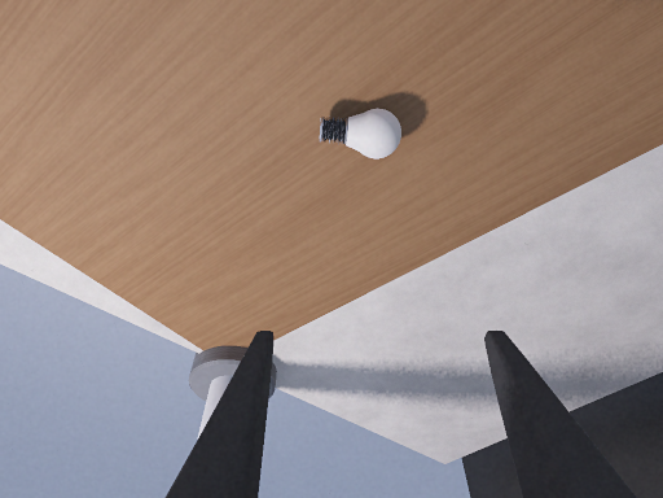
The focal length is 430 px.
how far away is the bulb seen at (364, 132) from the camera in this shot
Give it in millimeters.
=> Approximately 263mm
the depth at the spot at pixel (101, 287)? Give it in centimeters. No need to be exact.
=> Approximately 39cm
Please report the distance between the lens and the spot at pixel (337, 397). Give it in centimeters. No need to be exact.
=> Approximately 50cm
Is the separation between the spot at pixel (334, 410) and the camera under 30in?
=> Yes
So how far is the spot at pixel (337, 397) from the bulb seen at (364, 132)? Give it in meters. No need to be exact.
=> Approximately 0.34m
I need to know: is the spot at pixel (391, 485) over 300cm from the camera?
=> No
